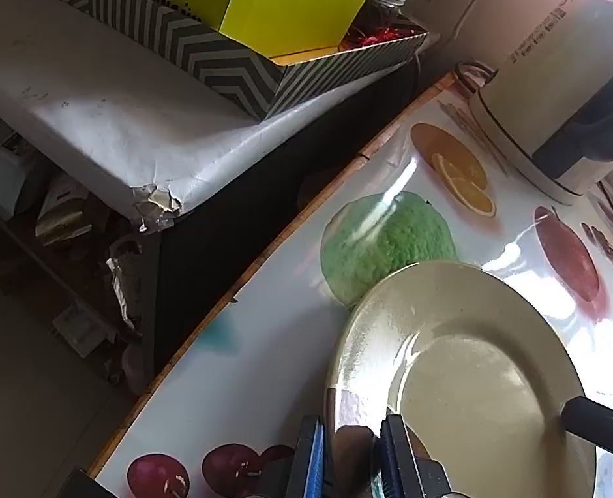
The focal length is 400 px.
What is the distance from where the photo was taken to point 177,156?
0.568 ft

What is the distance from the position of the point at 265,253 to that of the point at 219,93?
0.108m

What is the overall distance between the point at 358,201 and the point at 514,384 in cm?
11.3

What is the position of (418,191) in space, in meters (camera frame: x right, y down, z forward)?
(0.062, -0.034, 0.218)

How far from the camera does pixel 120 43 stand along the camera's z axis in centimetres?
21.4

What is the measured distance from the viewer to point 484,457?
0.130 m

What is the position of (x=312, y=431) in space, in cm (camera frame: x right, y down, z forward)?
(0.1, 5.0, 10.2)

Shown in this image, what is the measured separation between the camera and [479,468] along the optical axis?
0.417ft

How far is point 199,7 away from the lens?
0.608 ft

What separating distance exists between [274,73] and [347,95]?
0.110 metres

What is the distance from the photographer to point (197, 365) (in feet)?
0.408

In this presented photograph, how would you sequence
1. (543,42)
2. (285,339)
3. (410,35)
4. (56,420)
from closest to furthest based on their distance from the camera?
(285,339)
(543,42)
(410,35)
(56,420)

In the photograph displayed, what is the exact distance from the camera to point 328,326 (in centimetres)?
14.9

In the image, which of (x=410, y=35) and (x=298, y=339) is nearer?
(x=298, y=339)

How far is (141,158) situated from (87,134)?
0.033m

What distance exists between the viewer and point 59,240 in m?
0.377

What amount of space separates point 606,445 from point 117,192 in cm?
24.1

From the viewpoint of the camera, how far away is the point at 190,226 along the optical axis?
231 mm

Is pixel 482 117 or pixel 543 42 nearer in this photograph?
pixel 543 42

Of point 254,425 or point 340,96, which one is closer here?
point 254,425

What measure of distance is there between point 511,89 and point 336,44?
0.489ft

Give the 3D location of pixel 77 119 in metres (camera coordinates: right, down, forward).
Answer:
(-0.112, -0.068, 0.167)

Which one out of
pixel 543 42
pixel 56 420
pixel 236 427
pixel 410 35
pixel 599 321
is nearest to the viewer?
pixel 236 427
